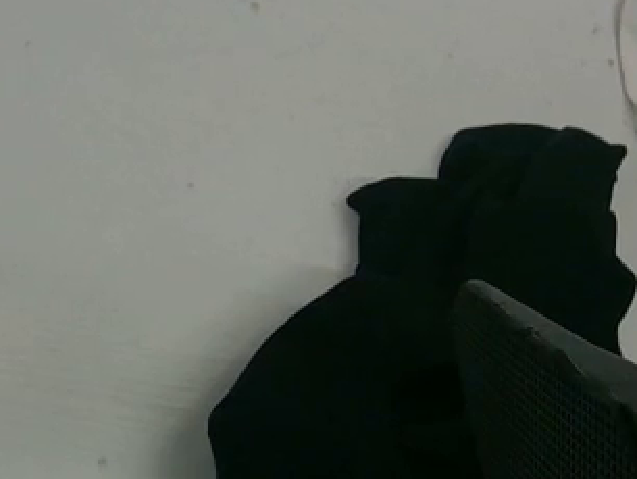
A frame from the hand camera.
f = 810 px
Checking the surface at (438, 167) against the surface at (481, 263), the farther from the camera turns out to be the surface at (438, 167).
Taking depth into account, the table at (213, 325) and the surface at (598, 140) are 26.4 cm apart.
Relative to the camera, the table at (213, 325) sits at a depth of 43.1 cm.
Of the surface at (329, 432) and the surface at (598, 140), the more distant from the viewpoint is the surface at (598, 140).
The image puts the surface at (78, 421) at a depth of 39.2 cm.
